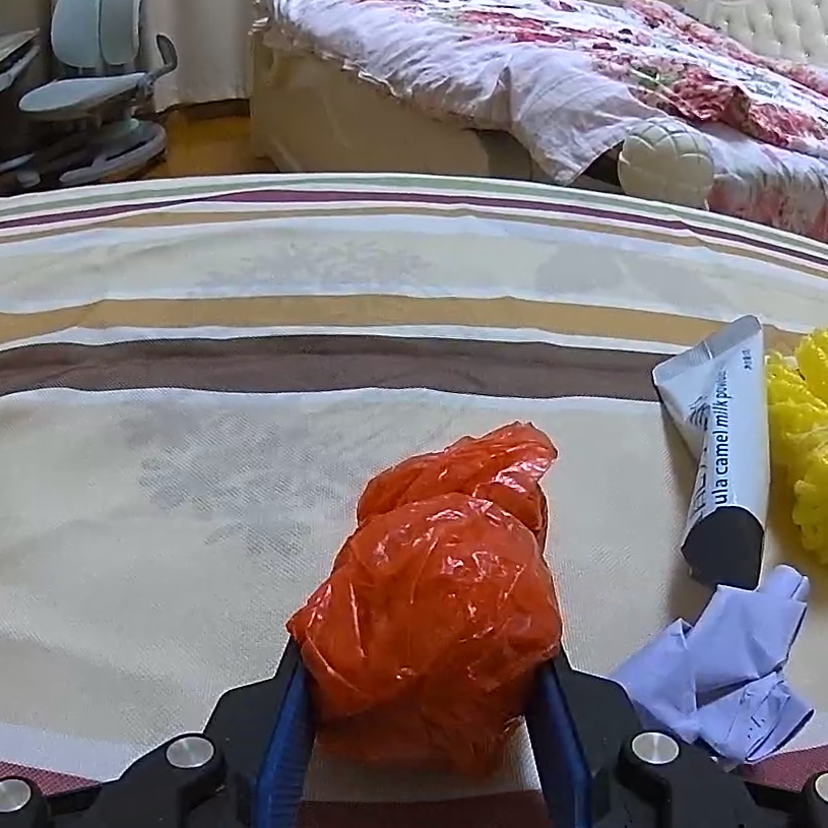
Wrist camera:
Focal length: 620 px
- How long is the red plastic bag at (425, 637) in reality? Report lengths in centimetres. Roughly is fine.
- about 6 centimeters
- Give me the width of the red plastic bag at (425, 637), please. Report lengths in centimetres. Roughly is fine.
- about 4 centimeters
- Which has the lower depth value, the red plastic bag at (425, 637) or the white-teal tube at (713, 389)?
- the red plastic bag
